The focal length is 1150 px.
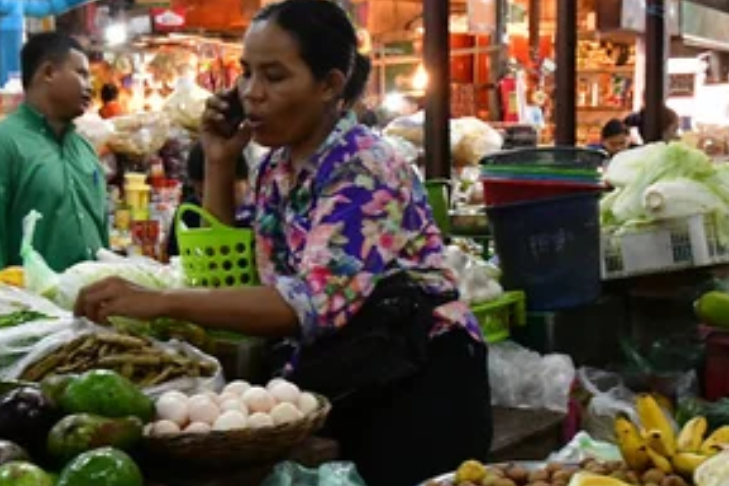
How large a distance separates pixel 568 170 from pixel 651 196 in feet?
2.22

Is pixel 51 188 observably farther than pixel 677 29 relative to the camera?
No

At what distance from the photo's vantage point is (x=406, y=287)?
8.51 ft

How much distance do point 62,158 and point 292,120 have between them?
214 centimetres

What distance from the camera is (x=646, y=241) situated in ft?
18.8

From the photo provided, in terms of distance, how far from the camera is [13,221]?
4.42m

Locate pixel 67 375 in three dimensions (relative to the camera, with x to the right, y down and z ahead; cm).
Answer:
(-56, 25, 216)

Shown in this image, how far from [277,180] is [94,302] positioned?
548 mm

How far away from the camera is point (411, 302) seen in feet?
8.51

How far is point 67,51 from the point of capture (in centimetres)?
446

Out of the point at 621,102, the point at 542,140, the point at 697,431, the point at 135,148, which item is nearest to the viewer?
the point at 697,431

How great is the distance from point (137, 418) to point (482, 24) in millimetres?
11579

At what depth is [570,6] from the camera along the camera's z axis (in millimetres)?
7353

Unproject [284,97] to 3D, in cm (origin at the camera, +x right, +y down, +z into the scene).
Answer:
(-18, -32, 257)

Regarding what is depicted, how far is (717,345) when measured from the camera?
5.20 m

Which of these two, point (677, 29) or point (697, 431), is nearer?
point (697, 431)

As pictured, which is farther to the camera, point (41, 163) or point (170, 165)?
point (170, 165)

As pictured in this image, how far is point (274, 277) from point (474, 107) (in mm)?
11243

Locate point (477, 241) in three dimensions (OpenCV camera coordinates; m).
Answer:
(0.60, 0.00, 6.13)

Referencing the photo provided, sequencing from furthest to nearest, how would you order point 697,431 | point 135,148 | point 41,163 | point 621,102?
point 621,102 > point 135,148 > point 41,163 > point 697,431

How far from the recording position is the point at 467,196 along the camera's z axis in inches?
258

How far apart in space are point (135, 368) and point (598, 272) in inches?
137

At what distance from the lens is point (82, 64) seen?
452 cm
